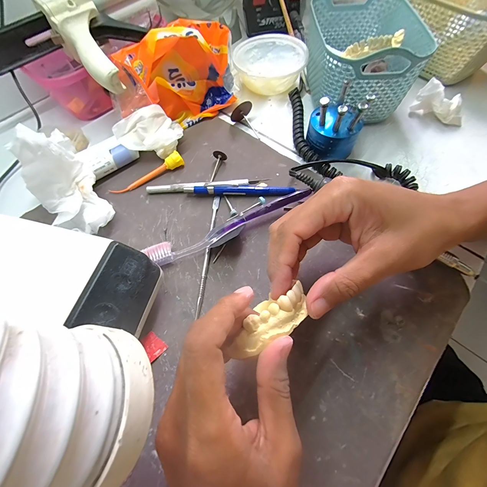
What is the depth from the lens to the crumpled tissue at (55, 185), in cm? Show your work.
Opposite edges: (18, 124), (96, 233)
Physical size across the line of sight ≈ 12.5 cm
Size in the image = sqrt((96 - 18)^2 + (233 - 124)^2) = 134 px
Focal length ≈ 250 px
Depth = focal length * physical size / size in the image = 250 * 12.5 / 134 = 23.3 cm
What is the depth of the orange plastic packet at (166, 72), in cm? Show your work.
Opposite edges: (113, 98), (236, 98)
Physical size across the line of sight ≈ 15.3 cm
Size in the image = 236 - 113 = 123 px
Depth = focal length * physical size / size in the image = 250 * 15.3 / 123 = 31.1 cm
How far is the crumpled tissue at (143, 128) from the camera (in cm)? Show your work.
Opposite edges: (127, 116), (169, 155)
Physical size across the line of sight ≈ 6.9 cm
Size in the image = sqrt((169 - 127)^2 + (155 - 116)^2) = 57 px
Depth = focal length * physical size / size in the image = 250 * 6.9 / 57 = 30.3 cm
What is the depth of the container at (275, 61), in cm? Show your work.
Opposite edges: (231, 59), (308, 59)
Physical size across the line of sight ≈ 11.1 cm
Size in the image = 308 - 231 = 77 px
Depth = focal length * physical size / size in the image = 250 * 11.1 / 77 = 36.0 cm
